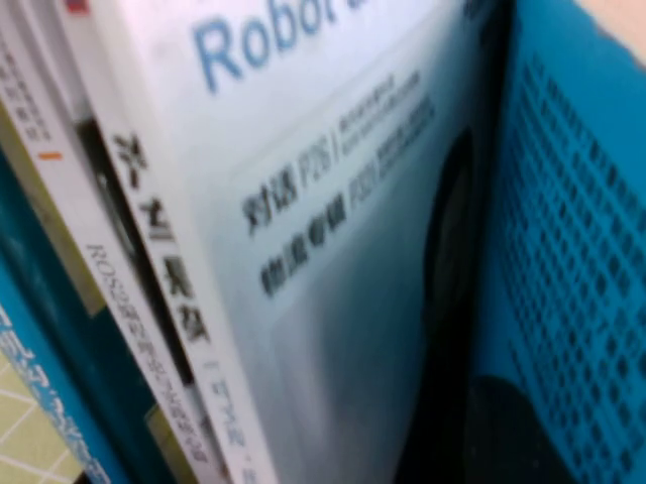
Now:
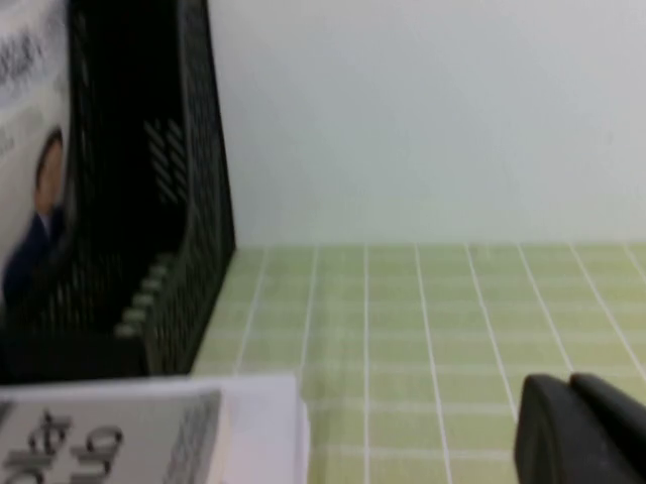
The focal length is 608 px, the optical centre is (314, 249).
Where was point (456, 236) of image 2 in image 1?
out of view
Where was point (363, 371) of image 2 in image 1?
out of view
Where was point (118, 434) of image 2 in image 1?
out of view
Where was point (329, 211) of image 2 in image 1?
out of view
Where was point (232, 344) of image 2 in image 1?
out of view
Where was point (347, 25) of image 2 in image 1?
out of view
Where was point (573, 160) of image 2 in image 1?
out of view
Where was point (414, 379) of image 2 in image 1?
out of view
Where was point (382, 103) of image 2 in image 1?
out of view
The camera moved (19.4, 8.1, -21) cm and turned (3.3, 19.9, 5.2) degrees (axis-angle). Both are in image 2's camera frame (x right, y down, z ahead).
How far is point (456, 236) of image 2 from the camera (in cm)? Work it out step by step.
In image 1: out of view, so can't triangulate
Estimated depth ≈ 55.3 cm
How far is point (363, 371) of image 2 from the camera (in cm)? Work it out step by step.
In image 1: out of view, so can't triangulate
Estimated depth ≈ 41.7 cm
